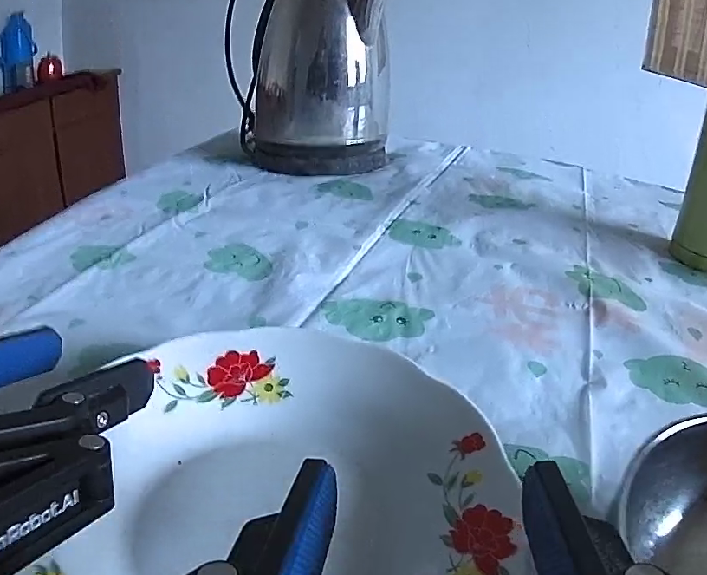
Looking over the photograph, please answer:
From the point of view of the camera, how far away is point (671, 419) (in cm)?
23.8

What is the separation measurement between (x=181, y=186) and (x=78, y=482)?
460 millimetres

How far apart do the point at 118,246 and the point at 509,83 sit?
151.1 cm

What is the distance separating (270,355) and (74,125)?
2219 mm

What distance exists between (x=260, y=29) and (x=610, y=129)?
4.459 feet

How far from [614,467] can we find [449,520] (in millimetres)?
102

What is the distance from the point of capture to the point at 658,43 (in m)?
1.385

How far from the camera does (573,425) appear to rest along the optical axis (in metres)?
0.235

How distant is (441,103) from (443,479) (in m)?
1.701

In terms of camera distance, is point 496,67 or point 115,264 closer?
point 115,264

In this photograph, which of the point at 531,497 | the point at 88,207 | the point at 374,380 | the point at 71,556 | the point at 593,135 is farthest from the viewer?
the point at 593,135

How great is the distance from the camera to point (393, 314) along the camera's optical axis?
1.049 feet

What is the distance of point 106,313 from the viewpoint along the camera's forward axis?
0.315 metres

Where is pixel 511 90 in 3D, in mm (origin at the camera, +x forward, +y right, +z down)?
(1600, 495, -651)

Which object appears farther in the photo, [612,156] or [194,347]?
[612,156]

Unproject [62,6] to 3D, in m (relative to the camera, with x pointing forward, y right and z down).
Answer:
(2.062, -1.462, -1.387)

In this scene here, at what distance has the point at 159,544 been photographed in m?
0.166

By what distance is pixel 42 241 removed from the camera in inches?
16.23

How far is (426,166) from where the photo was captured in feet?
1.943

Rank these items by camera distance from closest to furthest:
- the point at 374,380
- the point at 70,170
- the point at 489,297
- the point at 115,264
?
1. the point at 374,380
2. the point at 489,297
3. the point at 115,264
4. the point at 70,170

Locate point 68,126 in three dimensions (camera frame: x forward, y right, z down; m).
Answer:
(1.933, -1.205, -0.687)

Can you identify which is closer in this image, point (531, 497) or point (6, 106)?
point (531, 497)

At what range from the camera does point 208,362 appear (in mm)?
217
